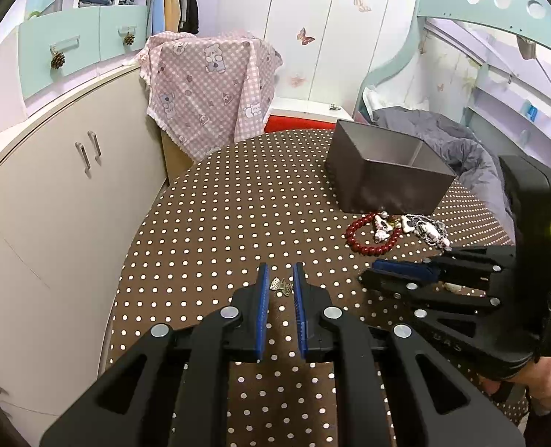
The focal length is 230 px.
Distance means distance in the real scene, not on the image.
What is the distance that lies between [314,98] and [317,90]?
6.5 centimetres

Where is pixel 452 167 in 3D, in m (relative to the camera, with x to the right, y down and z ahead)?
(0.969, -0.299, 0.942)

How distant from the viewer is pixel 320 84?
141.4cm

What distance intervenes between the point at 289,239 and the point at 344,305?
7.6cm

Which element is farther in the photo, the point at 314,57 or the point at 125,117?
the point at 314,57

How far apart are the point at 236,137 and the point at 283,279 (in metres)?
0.83

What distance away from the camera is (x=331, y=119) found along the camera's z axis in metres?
1.33

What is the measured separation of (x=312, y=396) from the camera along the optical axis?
113 millimetres

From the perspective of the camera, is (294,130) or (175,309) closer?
(175,309)

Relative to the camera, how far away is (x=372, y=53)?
3.903ft

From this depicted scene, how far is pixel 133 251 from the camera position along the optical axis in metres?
0.17

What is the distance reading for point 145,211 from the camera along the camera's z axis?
975 mm

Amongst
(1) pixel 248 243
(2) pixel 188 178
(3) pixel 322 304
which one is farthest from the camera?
(2) pixel 188 178

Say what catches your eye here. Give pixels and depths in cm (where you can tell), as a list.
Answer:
- pink checked cloth (210, 93): 80.1 cm
- rounded beige cabinet (59, 191)
- grey duvet (460, 148): 84.3 cm
- dotted brown table (221, 221): 20.5 cm
- bracelet (368, 236)
- small gold charm (281, 286): 16.9 cm

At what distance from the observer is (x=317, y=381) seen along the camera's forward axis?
0.12 metres

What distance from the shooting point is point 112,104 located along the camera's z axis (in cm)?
54.6

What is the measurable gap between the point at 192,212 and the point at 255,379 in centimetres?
15.5

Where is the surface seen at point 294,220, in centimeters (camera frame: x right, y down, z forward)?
(1.9, -0.3, 21.8)
